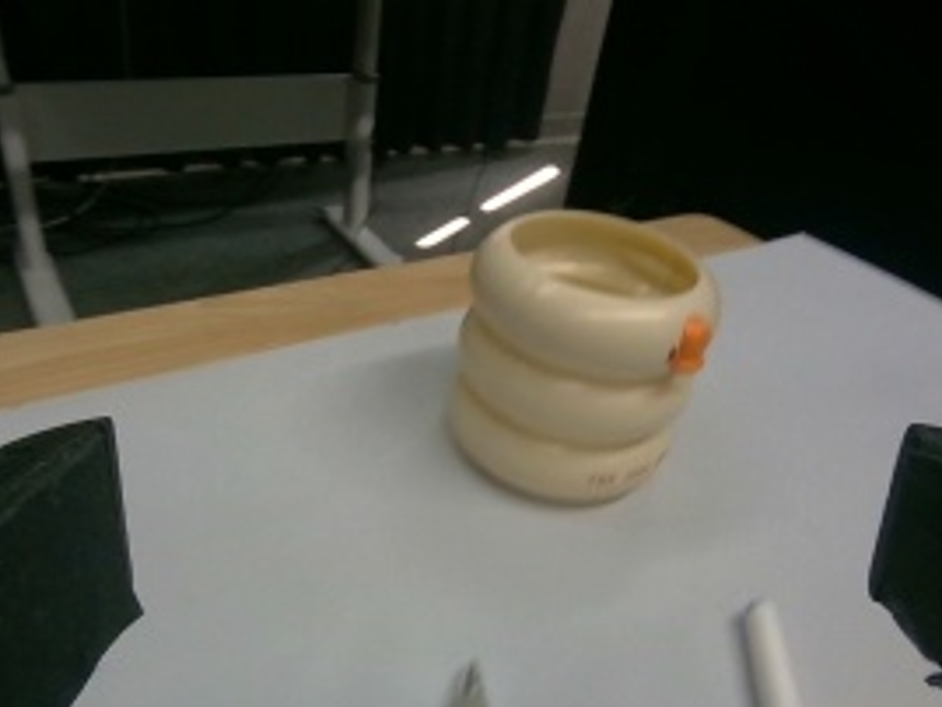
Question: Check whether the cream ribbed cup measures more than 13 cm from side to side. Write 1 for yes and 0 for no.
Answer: 0

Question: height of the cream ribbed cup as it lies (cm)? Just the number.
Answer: 9.7

